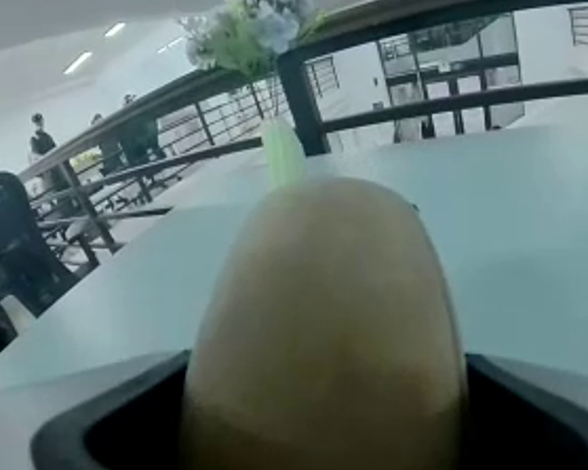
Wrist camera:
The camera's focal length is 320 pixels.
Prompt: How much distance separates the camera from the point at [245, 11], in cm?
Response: Approx. 32.0 cm

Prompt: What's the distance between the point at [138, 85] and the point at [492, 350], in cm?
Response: Approx. 779.4 cm

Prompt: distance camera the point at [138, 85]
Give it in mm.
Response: Approx. 6271 mm

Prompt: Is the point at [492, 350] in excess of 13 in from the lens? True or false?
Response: False

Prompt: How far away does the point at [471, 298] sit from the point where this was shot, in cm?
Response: Approx. 21.0 cm

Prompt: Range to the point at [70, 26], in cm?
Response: Approx. 248.3 cm

